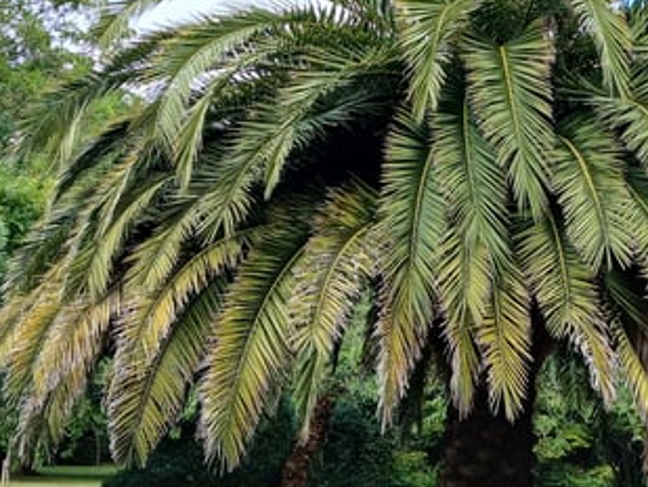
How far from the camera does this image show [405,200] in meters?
6.53

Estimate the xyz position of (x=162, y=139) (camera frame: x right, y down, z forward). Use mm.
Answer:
(-1049, -681, 7114)

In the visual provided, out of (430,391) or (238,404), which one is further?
(430,391)

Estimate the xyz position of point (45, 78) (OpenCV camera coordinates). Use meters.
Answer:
(-5.03, -2.99, 19.89)

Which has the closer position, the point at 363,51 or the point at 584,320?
the point at 584,320

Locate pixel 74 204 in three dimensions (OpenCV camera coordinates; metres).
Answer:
(-1.91, -0.30, 8.41)

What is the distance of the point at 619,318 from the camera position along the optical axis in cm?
671

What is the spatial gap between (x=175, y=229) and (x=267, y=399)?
1.30 metres

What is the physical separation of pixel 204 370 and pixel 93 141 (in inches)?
85.7

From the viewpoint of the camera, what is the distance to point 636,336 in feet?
22.2

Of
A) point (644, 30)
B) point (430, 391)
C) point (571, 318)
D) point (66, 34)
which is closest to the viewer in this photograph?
point (571, 318)

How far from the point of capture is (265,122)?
7256mm

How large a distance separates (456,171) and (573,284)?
991 millimetres

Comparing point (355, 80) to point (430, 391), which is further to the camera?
point (430, 391)

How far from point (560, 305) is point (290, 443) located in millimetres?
16478

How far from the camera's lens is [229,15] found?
24.2 feet

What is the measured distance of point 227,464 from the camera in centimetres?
647

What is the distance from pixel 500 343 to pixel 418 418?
4842 millimetres

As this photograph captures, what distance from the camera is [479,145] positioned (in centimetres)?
654

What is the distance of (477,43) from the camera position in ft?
22.3

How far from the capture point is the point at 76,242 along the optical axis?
7.64 metres

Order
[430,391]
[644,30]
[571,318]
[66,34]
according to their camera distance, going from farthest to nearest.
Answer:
[66,34], [430,391], [644,30], [571,318]

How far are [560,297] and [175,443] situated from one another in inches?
671
